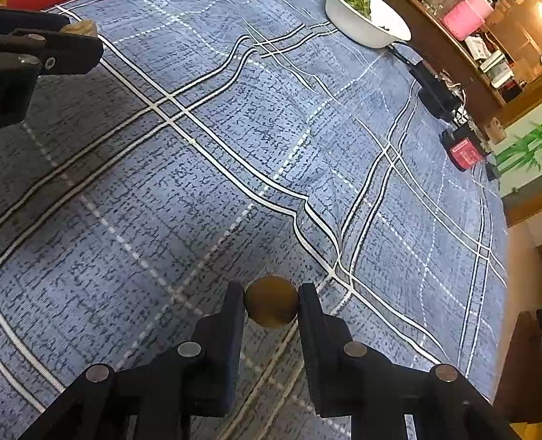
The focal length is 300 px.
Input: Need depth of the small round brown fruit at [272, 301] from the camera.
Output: From the viewpoint of this photo, the small round brown fruit at [272, 301] is 11 centimetres away.
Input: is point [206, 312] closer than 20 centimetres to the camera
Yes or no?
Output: yes
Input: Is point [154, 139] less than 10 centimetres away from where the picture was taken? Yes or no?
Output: no
